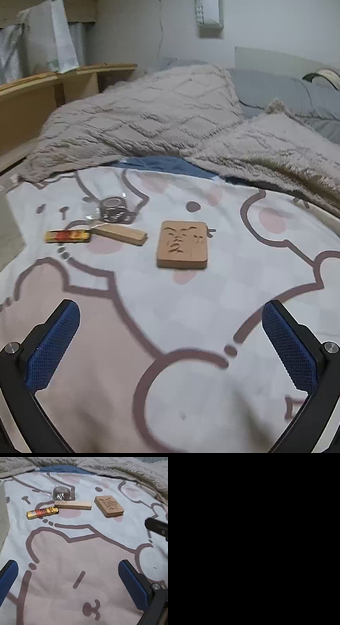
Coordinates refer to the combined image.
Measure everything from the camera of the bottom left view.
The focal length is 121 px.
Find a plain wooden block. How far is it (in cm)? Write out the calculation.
Position in the image: (73, 505)
Edges: (54, 504), (91, 505)
Size in pixels = √((91 - 54)² + (505 - 504)²) = 37 px
Physical size ≈ 9.7 cm
Distance = focal length · physical size / size in pixels = 121 · 9.7 / 37 = 31.7 cm
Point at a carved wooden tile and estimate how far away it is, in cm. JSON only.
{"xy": [109, 506], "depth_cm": 30.8}
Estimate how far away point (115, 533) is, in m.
0.262
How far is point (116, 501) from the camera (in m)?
0.326
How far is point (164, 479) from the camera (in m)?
0.383
